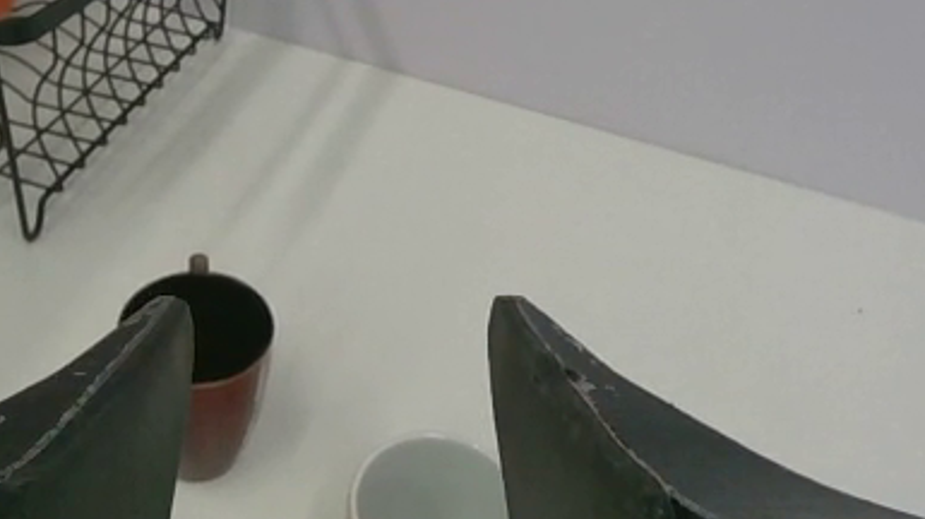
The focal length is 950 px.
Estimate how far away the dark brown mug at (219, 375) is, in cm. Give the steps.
Physical span ≈ 7.9 cm
Endpoints: (183, 275), (243, 440)
Span in the image = √((243 − 183)² + (440 − 275)²) = 176 px
Distance = focal length × physical span / span in the image = 950 × 7.9 / 176 = 42.6 cm
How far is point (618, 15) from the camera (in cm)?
66.1
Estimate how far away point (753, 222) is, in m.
0.645
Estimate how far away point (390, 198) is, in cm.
62.6
